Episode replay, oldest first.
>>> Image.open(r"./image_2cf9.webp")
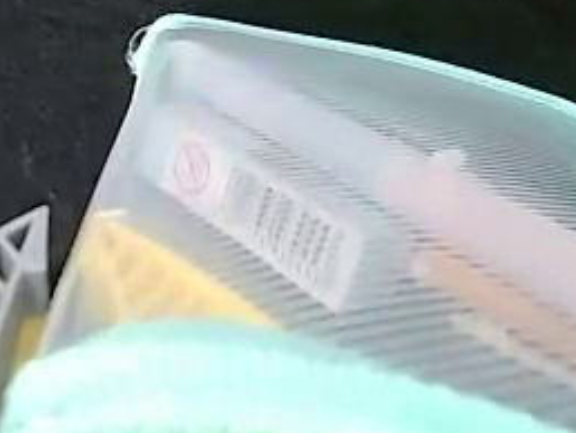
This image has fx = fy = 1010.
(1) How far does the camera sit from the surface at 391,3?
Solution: 22 centimetres
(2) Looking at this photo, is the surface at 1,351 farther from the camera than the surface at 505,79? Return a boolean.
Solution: false
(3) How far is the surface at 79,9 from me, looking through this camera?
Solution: 21 centimetres
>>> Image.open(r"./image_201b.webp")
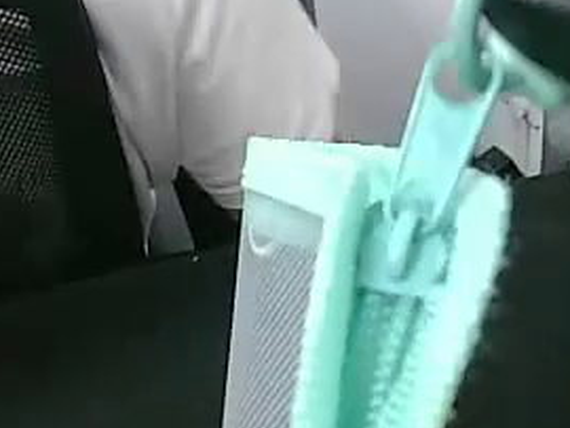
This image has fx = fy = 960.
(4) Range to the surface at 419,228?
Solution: 12 centimetres
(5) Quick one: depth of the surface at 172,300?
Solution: 48 centimetres
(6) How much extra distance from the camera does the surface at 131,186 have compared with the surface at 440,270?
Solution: 56 centimetres
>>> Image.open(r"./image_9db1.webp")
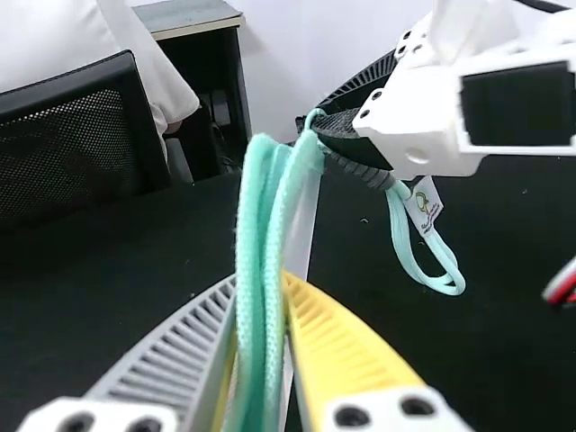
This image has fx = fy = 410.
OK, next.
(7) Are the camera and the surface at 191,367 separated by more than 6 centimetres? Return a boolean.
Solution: true
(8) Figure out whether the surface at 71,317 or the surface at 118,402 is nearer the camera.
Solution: the surface at 118,402
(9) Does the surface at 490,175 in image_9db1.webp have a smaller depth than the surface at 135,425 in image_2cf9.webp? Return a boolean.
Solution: false
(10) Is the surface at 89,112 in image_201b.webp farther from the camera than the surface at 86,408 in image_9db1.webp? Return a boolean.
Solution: true
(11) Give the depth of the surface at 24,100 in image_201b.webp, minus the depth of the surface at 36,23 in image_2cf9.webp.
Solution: 39 centimetres
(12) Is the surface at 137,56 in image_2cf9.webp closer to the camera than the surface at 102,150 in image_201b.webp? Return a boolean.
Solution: true
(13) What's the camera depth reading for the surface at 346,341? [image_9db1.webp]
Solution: 9 centimetres
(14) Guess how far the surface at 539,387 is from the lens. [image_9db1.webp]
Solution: 28 centimetres
